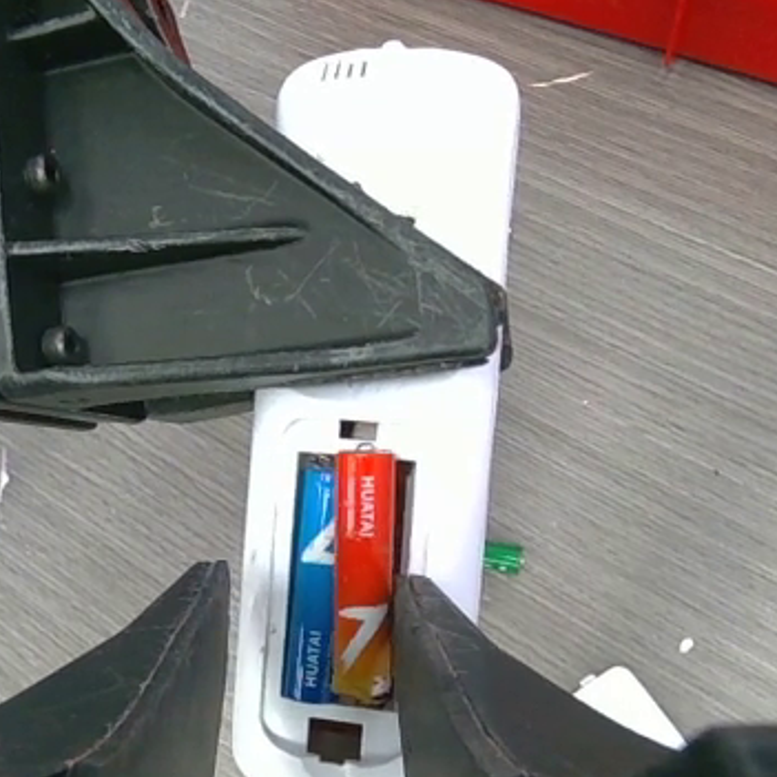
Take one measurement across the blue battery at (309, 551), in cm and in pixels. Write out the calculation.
True size ≈ 4.3 cm
Edge pixels: (309, 457), (309, 702)
Size in pixels = 702 - 457 = 245 px
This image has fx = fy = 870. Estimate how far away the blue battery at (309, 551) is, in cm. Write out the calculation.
Depth = focal length · true size / size in pixels = 870 · 4.3 / 245 = 15.3 cm
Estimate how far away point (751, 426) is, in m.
0.31
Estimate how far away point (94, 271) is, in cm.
14.9
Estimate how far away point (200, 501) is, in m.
0.35
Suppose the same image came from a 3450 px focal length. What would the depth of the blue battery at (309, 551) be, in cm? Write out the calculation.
Depth = focal length · true size / size in pixels = 3450 · 4.3 / 245 = 60.6 cm
